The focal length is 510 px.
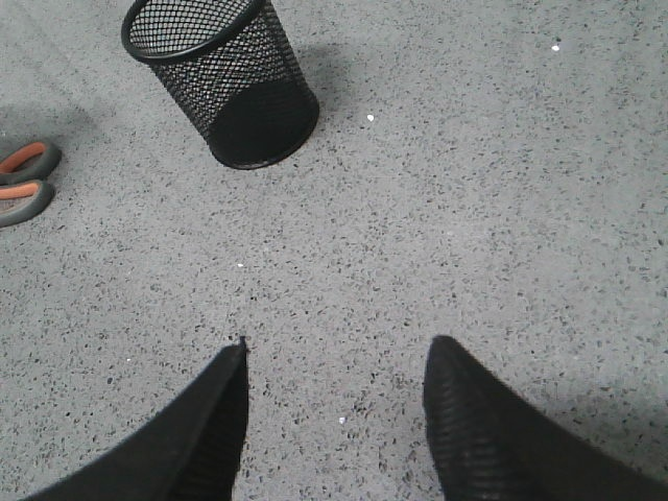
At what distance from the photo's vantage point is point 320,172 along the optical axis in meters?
0.322

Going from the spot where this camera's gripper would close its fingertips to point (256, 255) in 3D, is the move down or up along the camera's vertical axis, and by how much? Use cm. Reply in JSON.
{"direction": "up", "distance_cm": 2.3}

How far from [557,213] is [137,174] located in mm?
282

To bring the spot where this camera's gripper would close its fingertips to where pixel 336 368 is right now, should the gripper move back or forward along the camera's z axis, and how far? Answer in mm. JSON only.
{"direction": "forward", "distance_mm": 133}

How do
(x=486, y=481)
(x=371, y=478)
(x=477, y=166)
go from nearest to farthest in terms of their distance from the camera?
(x=486, y=481) → (x=371, y=478) → (x=477, y=166)

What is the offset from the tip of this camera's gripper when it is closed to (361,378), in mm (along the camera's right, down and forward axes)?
(11, 35, 128)

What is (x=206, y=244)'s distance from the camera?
1.042 feet

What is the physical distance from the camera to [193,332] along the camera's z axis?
286 mm

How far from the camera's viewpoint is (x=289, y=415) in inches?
9.66

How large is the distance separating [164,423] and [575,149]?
261 mm

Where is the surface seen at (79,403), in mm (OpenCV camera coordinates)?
(-142, 90, 284)

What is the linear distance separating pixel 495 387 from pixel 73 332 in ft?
0.961

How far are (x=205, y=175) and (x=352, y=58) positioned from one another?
5.32 inches

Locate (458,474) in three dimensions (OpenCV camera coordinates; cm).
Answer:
(2.2, 4.2, 9.3)

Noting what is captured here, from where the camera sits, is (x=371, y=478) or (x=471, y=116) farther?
(x=471, y=116)

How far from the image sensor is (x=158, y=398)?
27.1cm

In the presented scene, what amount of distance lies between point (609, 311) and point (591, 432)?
0.054 meters

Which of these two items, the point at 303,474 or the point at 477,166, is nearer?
the point at 303,474

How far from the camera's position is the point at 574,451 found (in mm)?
69

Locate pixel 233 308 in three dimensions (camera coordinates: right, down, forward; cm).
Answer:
(-5.9, 3.9, 28.7)

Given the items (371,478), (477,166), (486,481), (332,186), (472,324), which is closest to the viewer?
(486,481)

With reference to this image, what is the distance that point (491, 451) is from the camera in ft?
0.243

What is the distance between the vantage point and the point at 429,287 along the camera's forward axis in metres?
0.259

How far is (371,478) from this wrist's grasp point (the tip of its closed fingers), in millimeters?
126

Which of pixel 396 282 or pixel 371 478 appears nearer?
pixel 371 478

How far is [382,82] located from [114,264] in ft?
0.702

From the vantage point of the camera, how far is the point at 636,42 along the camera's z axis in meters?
0.303
